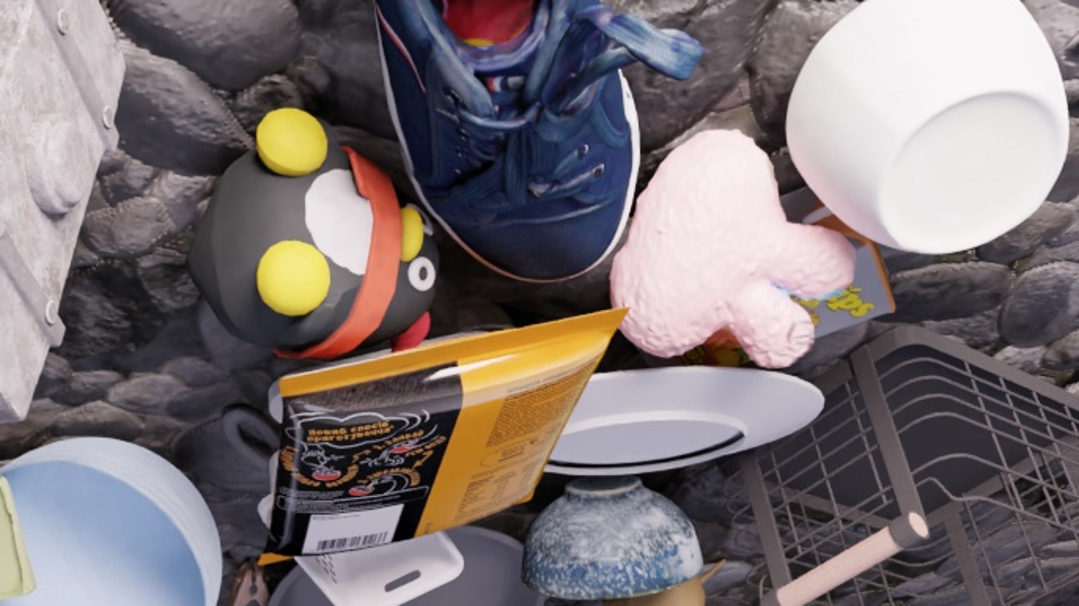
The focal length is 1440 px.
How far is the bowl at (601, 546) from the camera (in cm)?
90.3
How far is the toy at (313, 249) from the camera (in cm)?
64.2
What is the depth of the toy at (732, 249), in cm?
66.9
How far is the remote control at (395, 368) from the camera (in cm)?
79.4
